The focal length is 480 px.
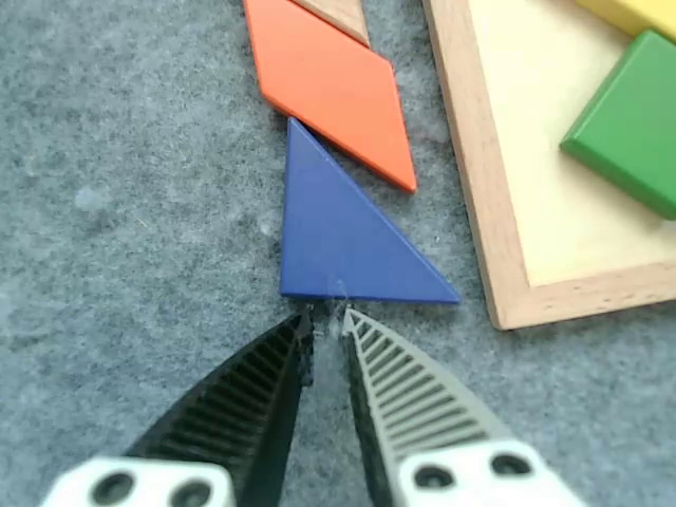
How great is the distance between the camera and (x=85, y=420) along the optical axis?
5.28 inches

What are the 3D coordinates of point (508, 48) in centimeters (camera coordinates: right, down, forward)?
(4.6, -5.6, 13.0)

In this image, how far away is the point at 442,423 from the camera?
84 millimetres

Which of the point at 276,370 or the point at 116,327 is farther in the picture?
the point at 116,327

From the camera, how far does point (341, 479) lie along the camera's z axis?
0.130 m

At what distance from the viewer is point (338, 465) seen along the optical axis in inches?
5.13

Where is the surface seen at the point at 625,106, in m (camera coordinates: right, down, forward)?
(0.071, -0.036, 0.118)

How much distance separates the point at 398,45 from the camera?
134 millimetres

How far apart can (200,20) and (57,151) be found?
0.056 m

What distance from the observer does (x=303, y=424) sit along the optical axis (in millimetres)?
132

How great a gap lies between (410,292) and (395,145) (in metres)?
0.038

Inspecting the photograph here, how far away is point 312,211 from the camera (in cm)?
12.4

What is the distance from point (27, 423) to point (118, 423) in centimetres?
2.7

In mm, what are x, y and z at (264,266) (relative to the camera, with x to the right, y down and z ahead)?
(-21, 4, 133)

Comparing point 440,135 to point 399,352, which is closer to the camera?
point 399,352

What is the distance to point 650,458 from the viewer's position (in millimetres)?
125

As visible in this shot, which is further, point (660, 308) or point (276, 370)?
point (660, 308)

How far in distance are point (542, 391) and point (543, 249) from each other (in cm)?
3.8

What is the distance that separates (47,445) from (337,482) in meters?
0.082

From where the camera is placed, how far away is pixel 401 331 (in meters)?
0.130

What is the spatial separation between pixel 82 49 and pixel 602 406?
176 mm
